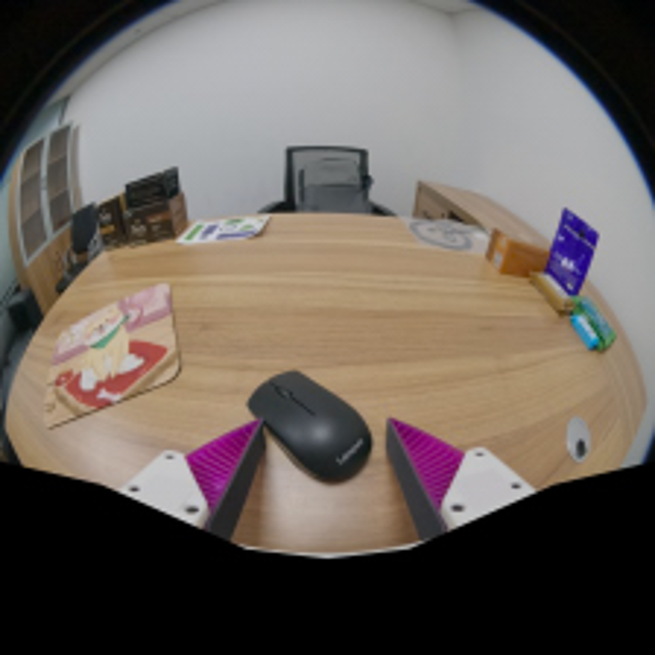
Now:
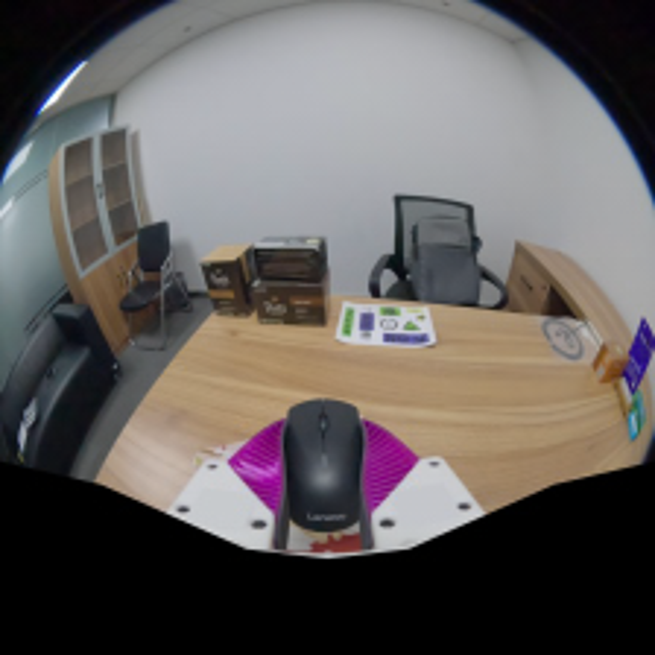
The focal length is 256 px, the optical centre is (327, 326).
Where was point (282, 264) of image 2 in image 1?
[142, 191]
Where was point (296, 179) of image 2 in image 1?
[205, 147]
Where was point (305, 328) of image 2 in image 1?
[160, 242]
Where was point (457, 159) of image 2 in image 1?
[359, 114]
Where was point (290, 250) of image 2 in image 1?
[148, 178]
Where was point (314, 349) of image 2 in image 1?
[158, 252]
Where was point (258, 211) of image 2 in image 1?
hidden
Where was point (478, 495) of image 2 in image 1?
[258, 345]
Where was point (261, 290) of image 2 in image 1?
[129, 216]
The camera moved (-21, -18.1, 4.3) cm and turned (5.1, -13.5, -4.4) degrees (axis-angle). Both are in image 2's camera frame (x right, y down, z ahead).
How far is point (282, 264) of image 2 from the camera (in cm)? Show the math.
Same point in image 1: (142, 191)
Lens distortion: too large to triangulate
Estimated depth ~ 47.4 cm
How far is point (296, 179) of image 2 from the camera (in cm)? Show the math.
Same point in image 1: (205, 147)
Lens distortion: too large to triangulate
Estimated depth ~ 144.9 cm
